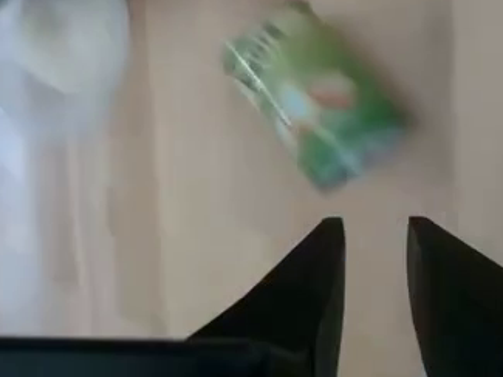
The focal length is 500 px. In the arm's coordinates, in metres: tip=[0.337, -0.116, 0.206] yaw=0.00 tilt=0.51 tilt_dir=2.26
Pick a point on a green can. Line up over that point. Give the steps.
Green can: pixel (314, 90)
Where the gripper would land: (453, 194)
Error right in the picture ≈ -0.071 m
Error up in the picture ≈ 0.057 m
Picture right, in the arm's axes = (cos(yaw), sin(yaw)) = (cos(0.00), sin(0.00)) = (1.000, 0.000)
Picture up, in the arm's axes = (-sin(yaw), cos(yaw)) = (0.000, 1.000)
Move = error right · picture right + error up · picture up = -0.071 · (1.000, 0.000) + 0.057 · (0.000, 1.000) = (-0.071, 0.057) m
Target = tip + move = (0.337, -0.116) + (-0.071, 0.057) = (0.266, -0.059) m
Length of the move = √((-0.071)² + 0.057²) = 0.091 m
Lined up before moving (within 0.02 m)? 0.091 ≥ 0.02, so no
